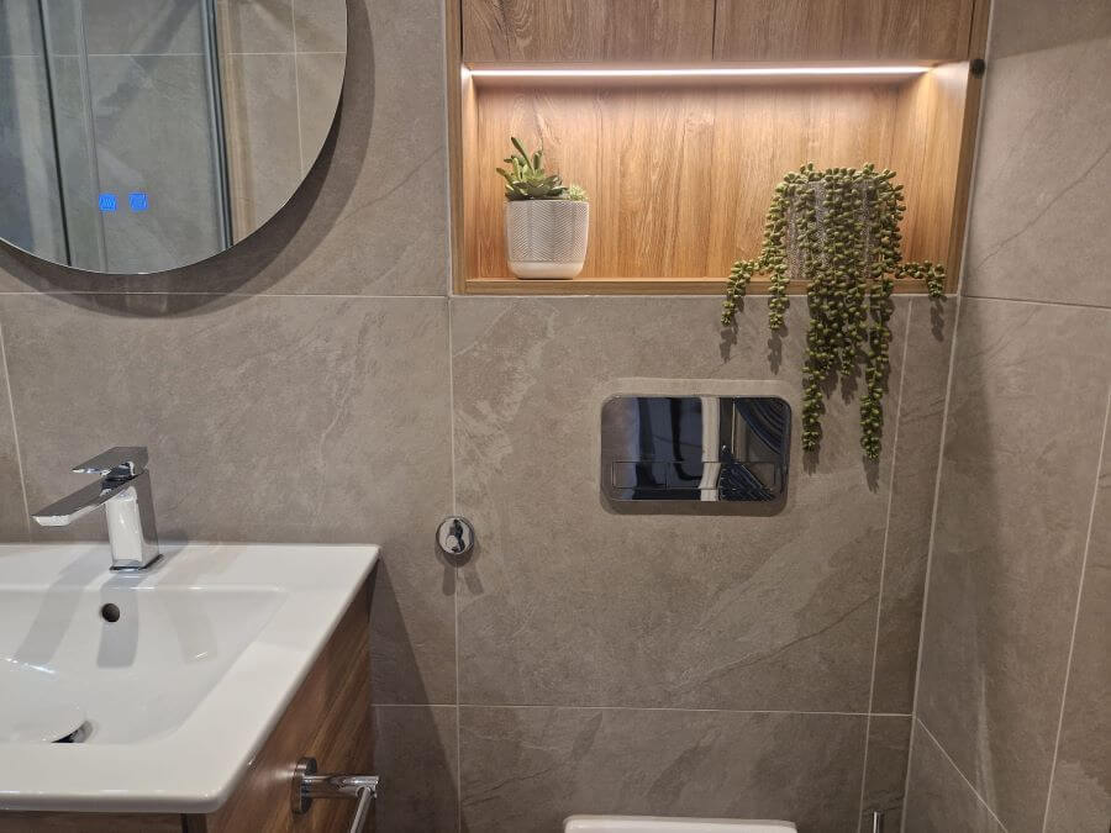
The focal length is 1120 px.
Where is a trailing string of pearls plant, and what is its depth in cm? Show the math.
Location: (837, 281)
Edge pixels: (830, 168), (869, 457)
Size in pixels = sqrt((869 - 830)^2 + (457 - 168)^2) = 292 px
True size: about 39.1 cm
Depth = focal length * true size / size in pixels = 1120 * 39.1 / 292 = 150.0 cm
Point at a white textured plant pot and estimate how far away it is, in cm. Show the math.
Location: (546, 237)
Edge pixels: (505, 242), (589, 230)
Size in pixels = sqrt((589 - 505)^2 + (242 - 230)^2) = 85 px
True size: about 11.5 cm
Depth = focal length * true size / size in pixels = 1120 * 11.5 / 85 = 151.5 cm
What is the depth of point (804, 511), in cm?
158.7
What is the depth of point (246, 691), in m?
1.205
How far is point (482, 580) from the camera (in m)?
1.621
